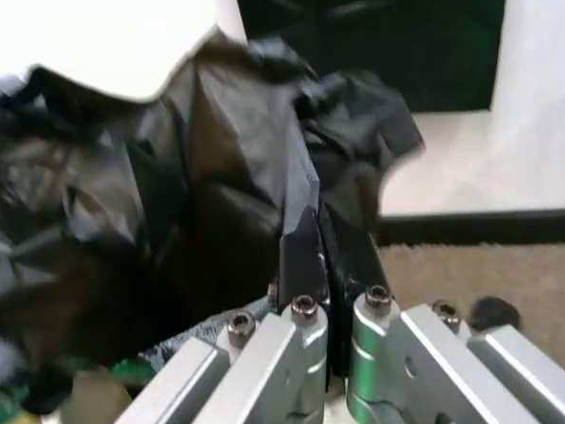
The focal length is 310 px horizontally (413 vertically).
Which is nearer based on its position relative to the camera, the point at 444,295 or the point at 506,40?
the point at 506,40

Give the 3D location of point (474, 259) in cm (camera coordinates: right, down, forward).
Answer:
(32.2, 6.0, 51.4)

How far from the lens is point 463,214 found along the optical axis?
51.5 centimetres

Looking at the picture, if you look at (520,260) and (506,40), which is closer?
(506,40)

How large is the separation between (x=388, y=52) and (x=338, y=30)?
0.217 ft

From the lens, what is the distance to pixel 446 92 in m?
0.390

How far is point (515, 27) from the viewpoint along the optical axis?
0.374m

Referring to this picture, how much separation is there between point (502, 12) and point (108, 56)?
579 mm

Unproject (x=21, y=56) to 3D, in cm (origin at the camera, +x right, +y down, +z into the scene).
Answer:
(-49.1, -21.8, 58.8)

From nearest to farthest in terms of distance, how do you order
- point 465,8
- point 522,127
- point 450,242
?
point 465,8, point 522,127, point 450,242

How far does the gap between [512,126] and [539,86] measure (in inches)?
1.82

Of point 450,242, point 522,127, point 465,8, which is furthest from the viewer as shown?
point 450,242

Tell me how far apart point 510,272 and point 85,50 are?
0.762 metres

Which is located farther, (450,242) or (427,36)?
(450,242)

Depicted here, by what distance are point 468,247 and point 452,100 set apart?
0.230 m

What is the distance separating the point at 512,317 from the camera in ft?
1.442

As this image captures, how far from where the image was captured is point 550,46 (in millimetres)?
376

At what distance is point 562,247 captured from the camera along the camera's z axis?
0.484 meters

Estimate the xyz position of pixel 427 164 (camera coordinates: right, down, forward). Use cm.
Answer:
(22.9, -5.6, 48.8)

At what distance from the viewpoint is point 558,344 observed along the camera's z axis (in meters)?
0.404

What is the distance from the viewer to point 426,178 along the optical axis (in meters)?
0.500

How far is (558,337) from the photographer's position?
0.410 meters

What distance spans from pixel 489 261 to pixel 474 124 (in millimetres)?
180
